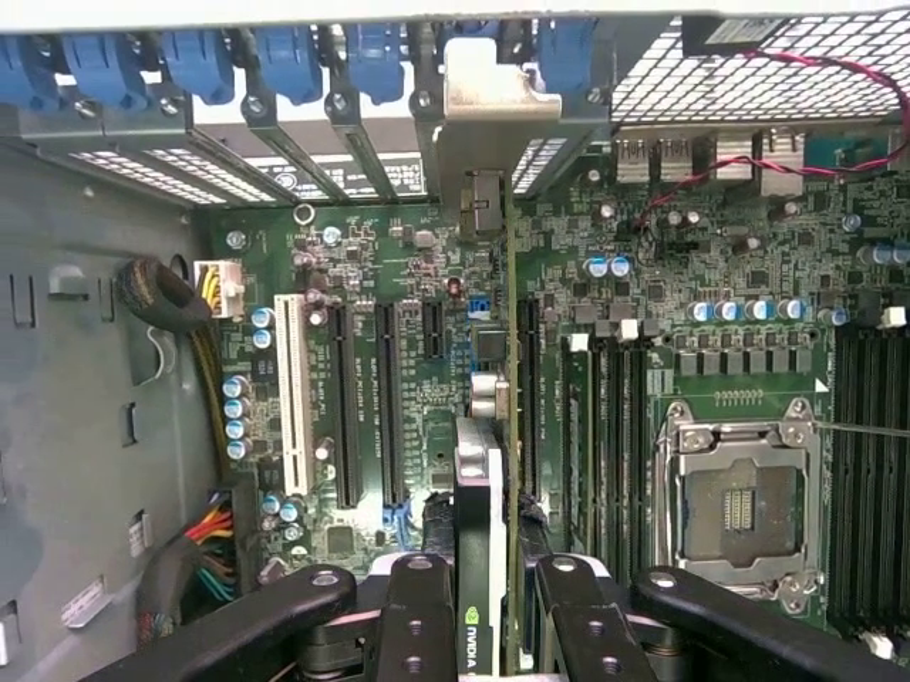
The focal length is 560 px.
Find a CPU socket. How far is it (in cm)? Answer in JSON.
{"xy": [737, 489], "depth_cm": 25.2}
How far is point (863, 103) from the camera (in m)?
0.191
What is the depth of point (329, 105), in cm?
13.3
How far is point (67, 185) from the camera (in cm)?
16.1
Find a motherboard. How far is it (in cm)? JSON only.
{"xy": [697, 330], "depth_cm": 24.8}
